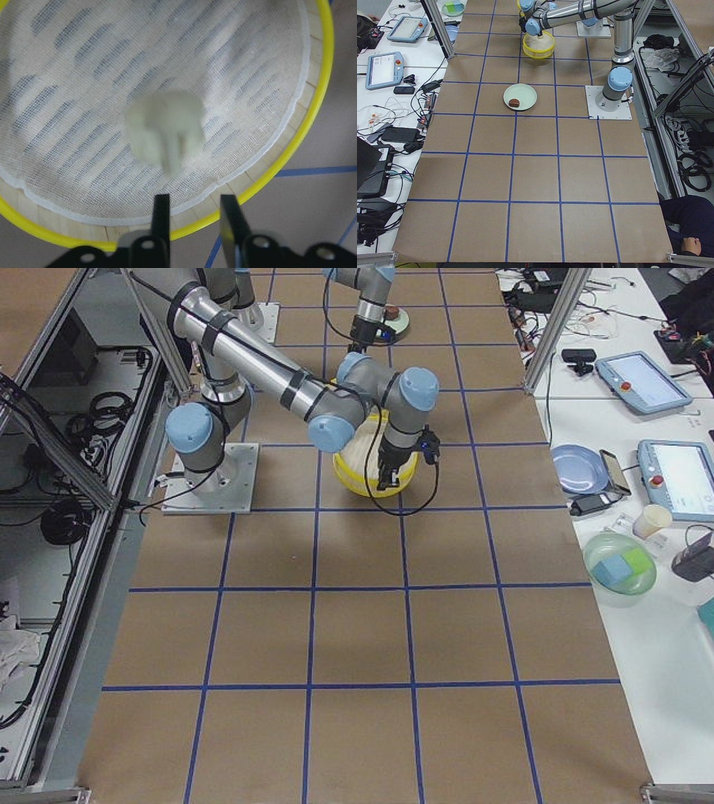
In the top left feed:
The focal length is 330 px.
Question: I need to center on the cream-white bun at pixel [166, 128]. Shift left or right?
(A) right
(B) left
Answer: B

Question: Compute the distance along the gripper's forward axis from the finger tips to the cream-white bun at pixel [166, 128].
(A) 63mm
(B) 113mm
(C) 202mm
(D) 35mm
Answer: A

